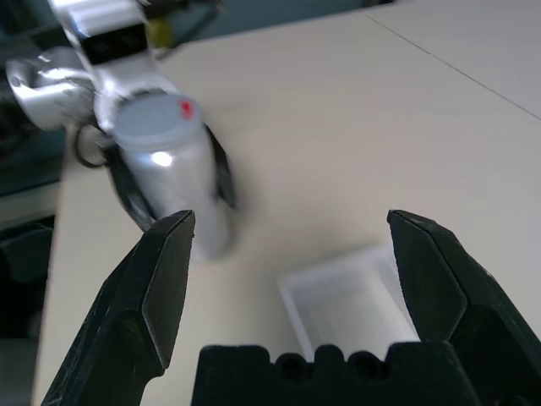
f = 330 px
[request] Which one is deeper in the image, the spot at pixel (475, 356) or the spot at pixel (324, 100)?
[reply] The spot at pixel (324, 100).
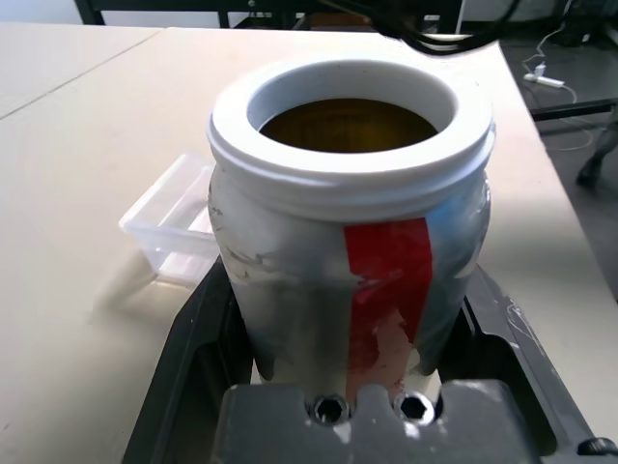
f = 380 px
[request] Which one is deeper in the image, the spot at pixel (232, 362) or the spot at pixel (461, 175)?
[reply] The spot at pixel (232, 362).
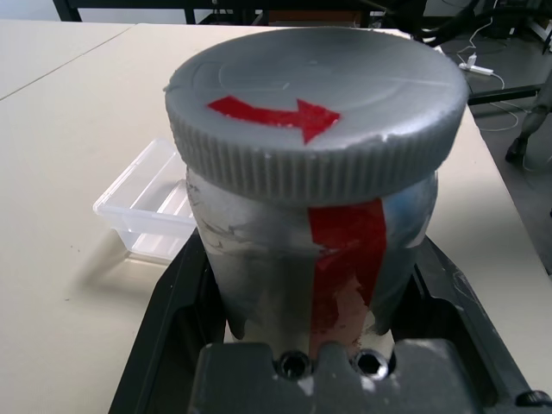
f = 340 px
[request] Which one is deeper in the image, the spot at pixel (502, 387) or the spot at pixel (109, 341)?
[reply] The spot at pixel (109, 341).
